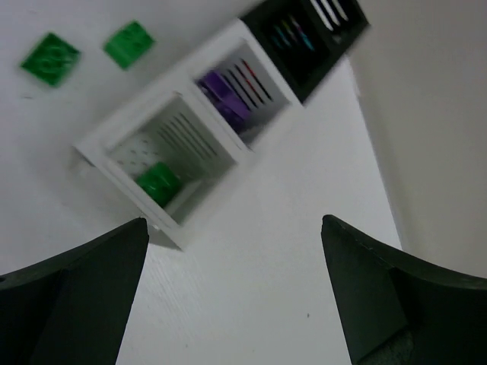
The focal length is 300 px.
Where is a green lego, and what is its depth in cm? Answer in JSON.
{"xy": [131, 42], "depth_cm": 32.9}
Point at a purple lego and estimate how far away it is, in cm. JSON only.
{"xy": [215, 87], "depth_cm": 29.3}
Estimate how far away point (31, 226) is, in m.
0.281
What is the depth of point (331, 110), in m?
0.531
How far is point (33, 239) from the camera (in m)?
0.281
